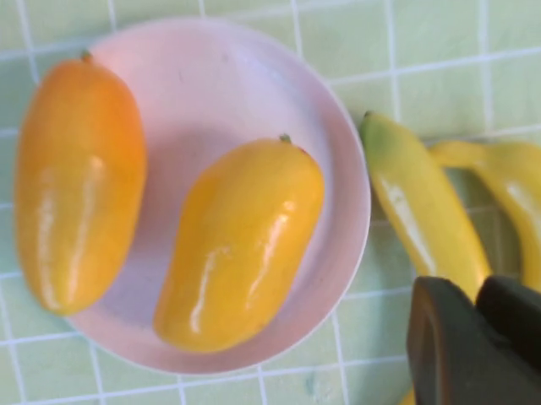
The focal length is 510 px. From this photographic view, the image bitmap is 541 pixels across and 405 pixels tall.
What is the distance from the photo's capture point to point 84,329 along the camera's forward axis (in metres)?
0.307

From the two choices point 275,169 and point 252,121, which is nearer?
point 275,169

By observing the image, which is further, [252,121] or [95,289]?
[252,121]

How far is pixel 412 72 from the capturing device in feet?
0.954

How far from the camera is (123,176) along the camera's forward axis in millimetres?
250

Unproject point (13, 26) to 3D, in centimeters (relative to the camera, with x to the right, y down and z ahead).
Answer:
(-14.7, -10.7, 29.9)

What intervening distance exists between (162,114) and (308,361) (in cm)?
17.2

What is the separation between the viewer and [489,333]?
8.6 cm

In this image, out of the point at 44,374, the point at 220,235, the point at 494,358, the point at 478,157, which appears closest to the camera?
the point at 494,358

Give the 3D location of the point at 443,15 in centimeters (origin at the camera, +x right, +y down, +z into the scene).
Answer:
(9.8, -10.8, 28.6)

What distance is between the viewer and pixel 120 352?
1.006 feet

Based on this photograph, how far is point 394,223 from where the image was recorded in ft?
0.910

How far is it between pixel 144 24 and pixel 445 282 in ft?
0.775

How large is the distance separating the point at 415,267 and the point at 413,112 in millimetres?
91

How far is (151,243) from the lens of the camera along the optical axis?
307 millimetres

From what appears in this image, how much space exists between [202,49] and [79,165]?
0.322 ft

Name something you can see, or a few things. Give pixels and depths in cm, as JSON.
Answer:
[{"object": "bananas", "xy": [418, 207], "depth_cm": 27.0}, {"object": "pink plate", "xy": [221, 76], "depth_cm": 29.4}]

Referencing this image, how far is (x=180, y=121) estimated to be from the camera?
0.979 ft
